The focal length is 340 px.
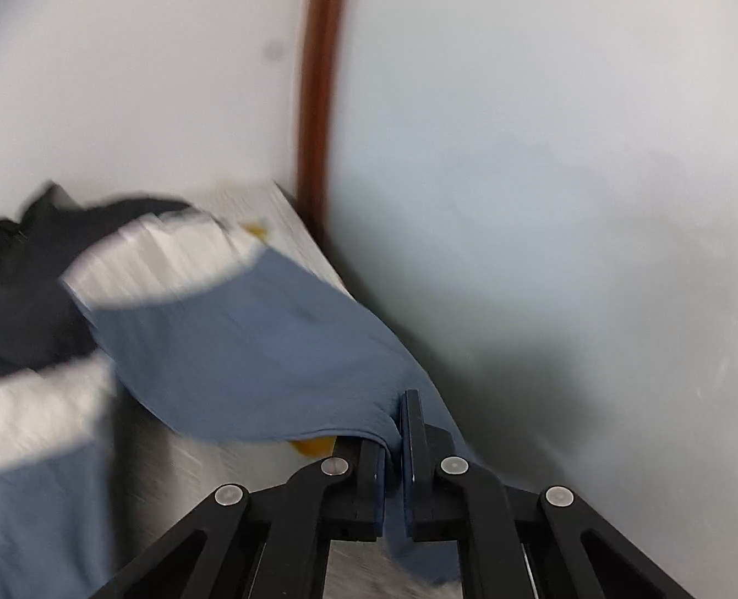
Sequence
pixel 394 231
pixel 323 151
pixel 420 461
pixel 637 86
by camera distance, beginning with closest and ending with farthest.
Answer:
pixel 420 461, pixel 637 86, pixel 394 231, pixel 323 151

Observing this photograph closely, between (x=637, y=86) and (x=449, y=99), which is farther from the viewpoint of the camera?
(x=449, y=99)

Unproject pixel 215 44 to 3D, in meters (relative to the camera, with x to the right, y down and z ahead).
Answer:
(-0.244, -0.393, 0.376)

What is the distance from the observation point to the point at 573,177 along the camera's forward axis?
184 mm

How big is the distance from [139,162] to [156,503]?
1.669 feet

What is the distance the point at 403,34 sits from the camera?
295 millimetres

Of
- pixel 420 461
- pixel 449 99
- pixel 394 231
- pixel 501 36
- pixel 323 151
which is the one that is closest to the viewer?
pixel 420 461

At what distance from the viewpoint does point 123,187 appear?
43.6 cm

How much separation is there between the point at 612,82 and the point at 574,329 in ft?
0.561

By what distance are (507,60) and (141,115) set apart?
51.3 centimetres

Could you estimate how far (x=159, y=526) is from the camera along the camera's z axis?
0.134 m

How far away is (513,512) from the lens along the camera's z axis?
59mm

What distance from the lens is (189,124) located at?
43.7cm

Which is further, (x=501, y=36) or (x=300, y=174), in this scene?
(x=300, y=174)

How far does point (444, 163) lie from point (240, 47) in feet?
1.302

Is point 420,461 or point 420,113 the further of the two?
point 420,113

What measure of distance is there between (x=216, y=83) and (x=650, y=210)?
56.7 cm

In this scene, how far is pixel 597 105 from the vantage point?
0.496 feet

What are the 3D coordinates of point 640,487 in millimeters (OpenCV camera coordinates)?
(191, 133, 154)

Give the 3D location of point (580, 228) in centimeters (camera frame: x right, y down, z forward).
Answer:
(13.8, -4.8, 18.9)

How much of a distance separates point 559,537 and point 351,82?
1.672ft

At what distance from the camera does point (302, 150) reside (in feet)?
1.724

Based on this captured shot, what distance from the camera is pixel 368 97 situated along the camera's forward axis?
1.259 feet
